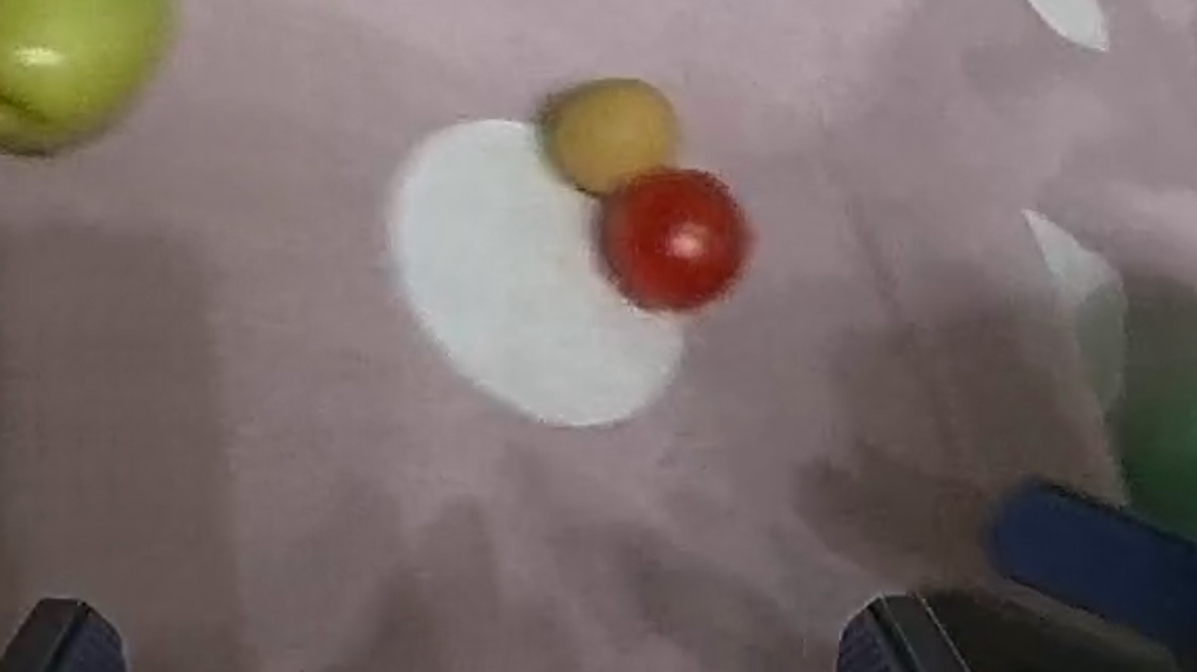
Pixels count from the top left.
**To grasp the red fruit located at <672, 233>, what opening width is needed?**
Looks like 1 in.

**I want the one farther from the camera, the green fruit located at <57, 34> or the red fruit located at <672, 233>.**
It would be the red fruit.

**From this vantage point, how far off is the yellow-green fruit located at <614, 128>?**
Looks like 11 in.

